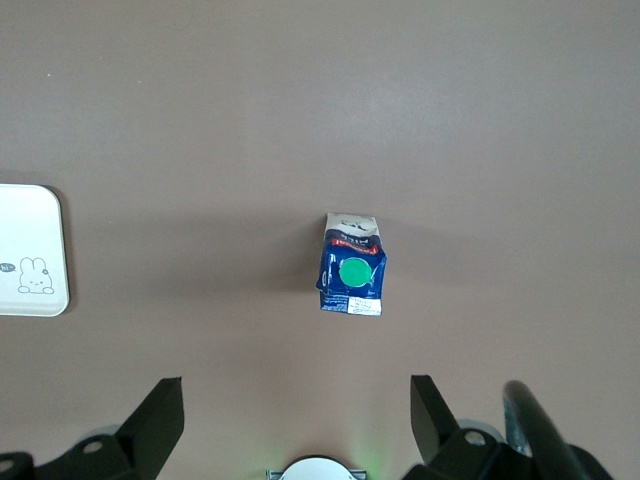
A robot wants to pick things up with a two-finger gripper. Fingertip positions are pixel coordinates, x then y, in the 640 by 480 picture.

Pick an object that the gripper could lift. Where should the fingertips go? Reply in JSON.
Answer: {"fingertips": [[313, 266], [388, 278]]}

